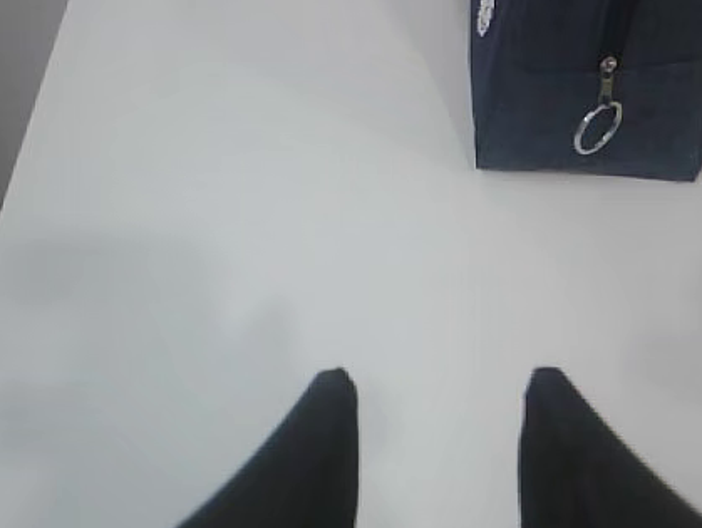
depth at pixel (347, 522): 11 cm
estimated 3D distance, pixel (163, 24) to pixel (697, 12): 34 cm
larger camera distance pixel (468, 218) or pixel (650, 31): pixel (468, 218)
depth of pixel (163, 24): 55 cm
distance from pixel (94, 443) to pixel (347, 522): 31 cm
